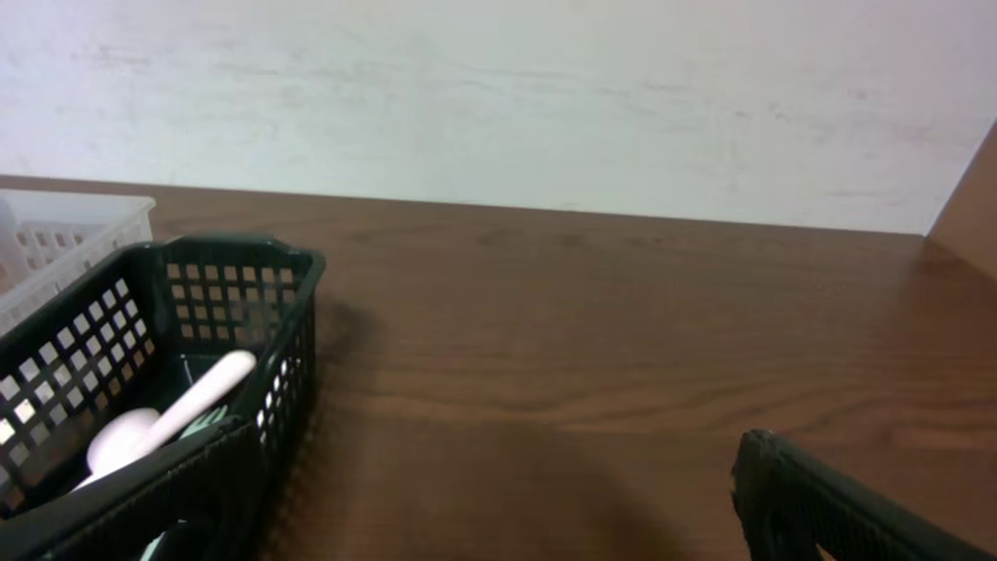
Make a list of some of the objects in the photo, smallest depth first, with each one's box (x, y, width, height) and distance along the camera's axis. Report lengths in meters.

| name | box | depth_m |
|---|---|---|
| white spoon | [76, 351, 179, 138] | 0.279 |
| dark green plastic basket | [0, 235, 324, 324] | 0.328 |
| white plastic basket | [0, 190, 154, 145] | 0.359 |

